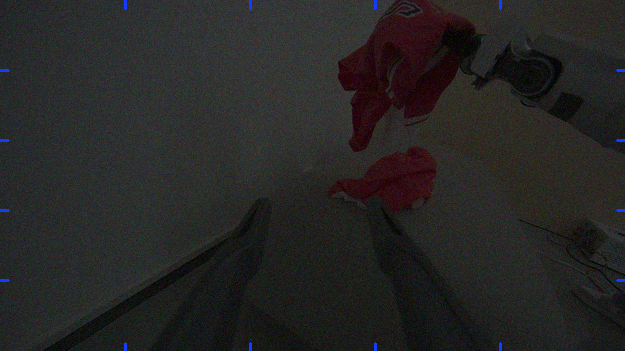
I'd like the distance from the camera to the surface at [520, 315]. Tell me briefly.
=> Depth: 312 mm.
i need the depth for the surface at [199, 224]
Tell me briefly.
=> Roughly 624 mm from the viewpoint.
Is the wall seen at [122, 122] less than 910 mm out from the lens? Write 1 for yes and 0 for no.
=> 1
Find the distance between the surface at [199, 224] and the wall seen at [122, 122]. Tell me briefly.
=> 319 mm
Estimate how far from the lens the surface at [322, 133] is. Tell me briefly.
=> Roughly 1062 mm from the viewpoint.
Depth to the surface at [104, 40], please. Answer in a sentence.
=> It's roughly 319 mm from the lens.
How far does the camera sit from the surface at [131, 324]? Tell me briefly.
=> Estimated at 489 mm.
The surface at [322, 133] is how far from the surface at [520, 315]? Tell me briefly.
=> Straight line: 889 mm.
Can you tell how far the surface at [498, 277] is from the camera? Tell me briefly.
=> 351 mm, roughly.
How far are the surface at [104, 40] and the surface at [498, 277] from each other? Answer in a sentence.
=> I'd say 674 mm.
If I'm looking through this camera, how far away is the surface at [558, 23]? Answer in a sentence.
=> The depth is 1068 mm.
